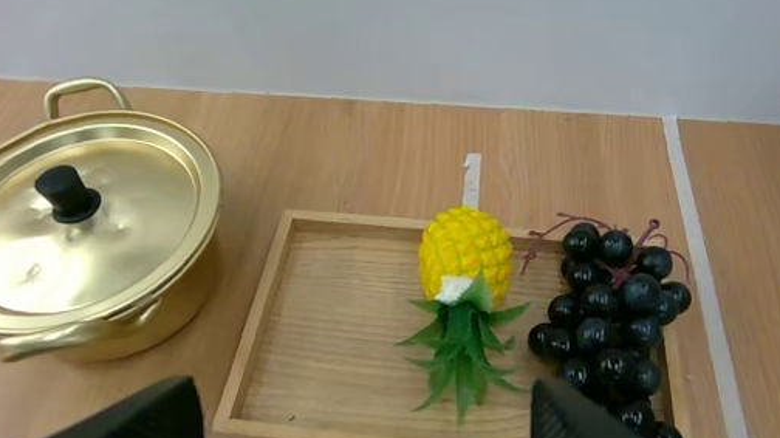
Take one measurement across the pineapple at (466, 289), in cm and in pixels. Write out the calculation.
Physical size ≈ 11.9 cm
Edge pixels: (457, 412), (473, 210)
Size in the image = √((473 - 457)² + (412 - 210)²) = 203 px
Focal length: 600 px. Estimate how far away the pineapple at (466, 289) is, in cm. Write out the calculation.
Distance = focal length · physical size / size in the image = 600 · 11.9 / 203 = 35.2 cm
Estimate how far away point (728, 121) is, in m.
0.51
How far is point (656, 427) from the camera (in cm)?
30.6
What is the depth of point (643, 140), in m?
0.50
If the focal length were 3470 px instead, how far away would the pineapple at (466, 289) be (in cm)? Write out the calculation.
Distance = focal length · physical size / size in the image = 3470 · 11.9 / 203 = 203.4 cm
